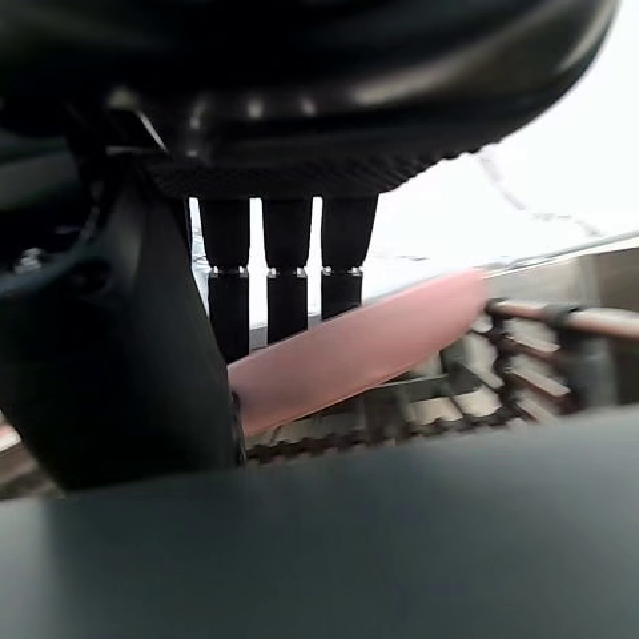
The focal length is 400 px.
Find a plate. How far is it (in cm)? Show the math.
Pixel: (364, 349)
Edge pixels: (347, 313), (377, 386)
Size in the image = √((377 - 347)² + (386 - 313)²) = 79 px
Physical size ≈ 2.4 cm
Distance from the camera = focal length · physical size / size in the image = 400 · 2.4 / 79 = 12.2 cm
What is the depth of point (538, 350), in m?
0.121
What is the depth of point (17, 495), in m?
0.157
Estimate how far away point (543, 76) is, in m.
0.047
